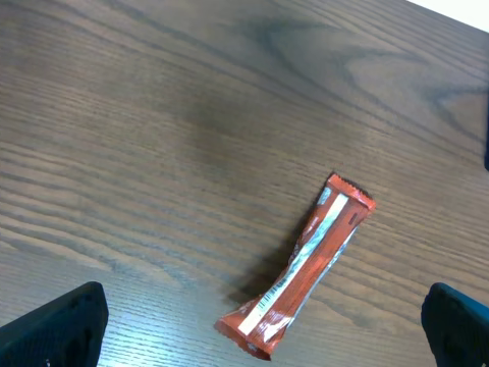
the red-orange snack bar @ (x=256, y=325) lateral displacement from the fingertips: Left 0.006 m.
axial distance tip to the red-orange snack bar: 0.111 m.
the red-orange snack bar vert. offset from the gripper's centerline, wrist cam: Down 0.140 m.
